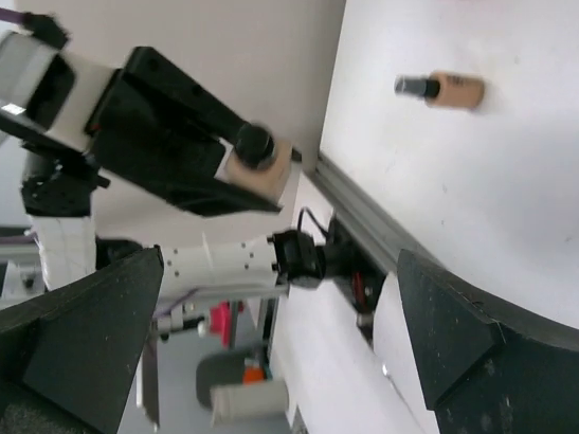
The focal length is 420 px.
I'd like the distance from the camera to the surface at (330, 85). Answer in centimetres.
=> 85.6 cm.
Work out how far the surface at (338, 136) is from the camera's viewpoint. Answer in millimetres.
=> 776 mm.
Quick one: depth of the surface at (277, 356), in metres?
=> 1.141 m.
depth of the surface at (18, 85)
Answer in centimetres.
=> 21.6 cm.
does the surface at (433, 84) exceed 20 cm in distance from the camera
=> Yes.
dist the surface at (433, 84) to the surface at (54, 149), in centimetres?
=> 36.2 cm.
